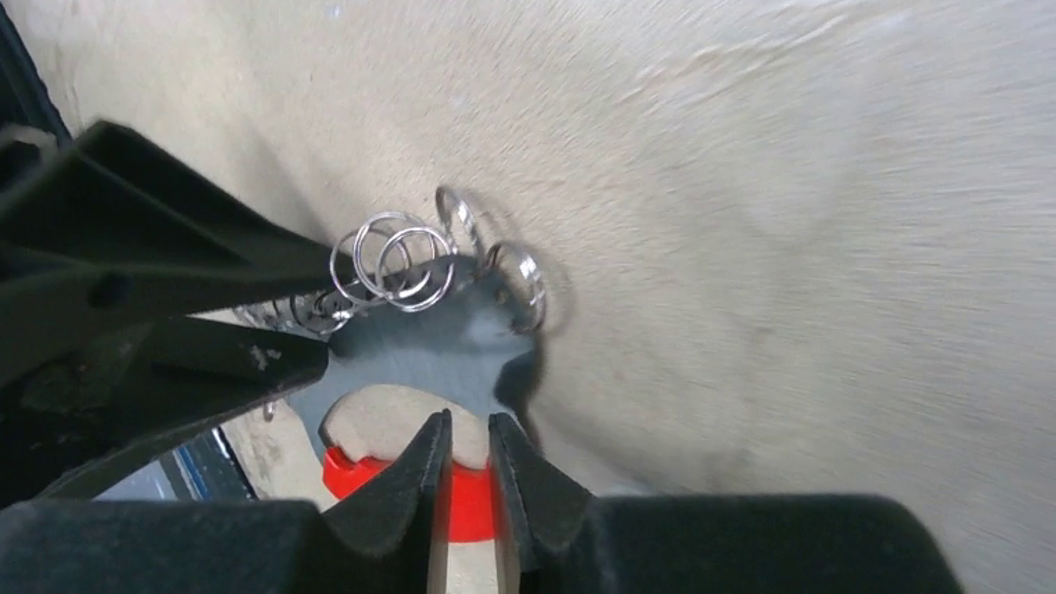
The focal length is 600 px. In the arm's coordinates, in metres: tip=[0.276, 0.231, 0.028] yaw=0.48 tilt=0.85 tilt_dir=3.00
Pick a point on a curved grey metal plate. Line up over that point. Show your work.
Curved grey metal plate: pixel (448, 351)
Where the gripper would land: (527, 414)
Offset right in the picture ≈ -0.026 m
Offset up in the picture ≈ 0.013 m
Picture right, in the arm's axes = (cos(yaw), sin(yaw)) = (cos(0.48), sin(0.48)) = (0.887, 0.462)
Picture up, in the arm's axes = (-sin(yaw), cos(yaw)) = (-0.462, 0.887)
Move = offset right × picture right + offset up × picture up = -0.026 × (0.887, 0.462) + 0.013 × (-0.462, 0.887) = (-0.029, 0.000) m
New position = tip + move = (0.276, 0.231) + (-0.029, 0.000) = (0.247, 0.231) m
Length of the move = √((-0.029)² + 0.000²) = 0.029 m
Lined up before the move (within 0.02 m)? 0.029 ≥ 0.02, so no
